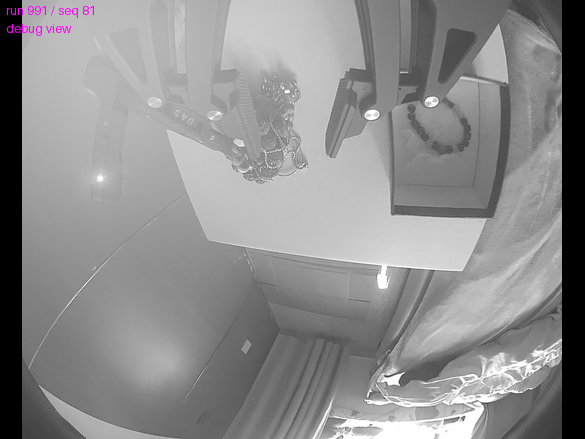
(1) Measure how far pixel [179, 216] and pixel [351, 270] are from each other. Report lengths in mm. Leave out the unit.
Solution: 783
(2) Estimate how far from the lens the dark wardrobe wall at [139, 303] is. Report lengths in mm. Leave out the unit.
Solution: 505
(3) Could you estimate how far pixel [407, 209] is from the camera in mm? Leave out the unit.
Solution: 155
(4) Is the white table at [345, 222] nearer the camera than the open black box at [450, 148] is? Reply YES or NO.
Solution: NO
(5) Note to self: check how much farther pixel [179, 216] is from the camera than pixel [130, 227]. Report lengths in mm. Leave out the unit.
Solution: 196
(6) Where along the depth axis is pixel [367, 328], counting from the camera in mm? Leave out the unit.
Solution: 1158
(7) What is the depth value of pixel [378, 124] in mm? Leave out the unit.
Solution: 177
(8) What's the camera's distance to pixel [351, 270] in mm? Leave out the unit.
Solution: 924
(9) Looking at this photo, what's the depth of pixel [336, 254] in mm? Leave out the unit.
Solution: 286
